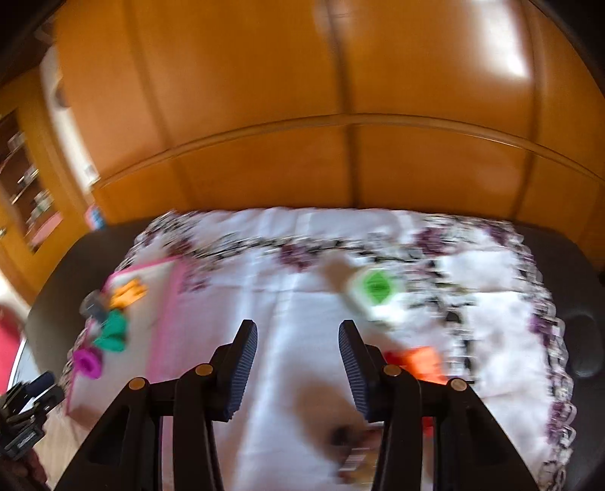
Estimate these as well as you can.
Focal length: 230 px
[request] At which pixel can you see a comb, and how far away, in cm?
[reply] comb not visible
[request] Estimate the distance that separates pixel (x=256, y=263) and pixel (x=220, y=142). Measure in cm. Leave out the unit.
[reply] 26.6
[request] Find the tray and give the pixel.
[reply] (x=164, y=318)
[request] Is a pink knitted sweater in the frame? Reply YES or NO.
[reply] NO
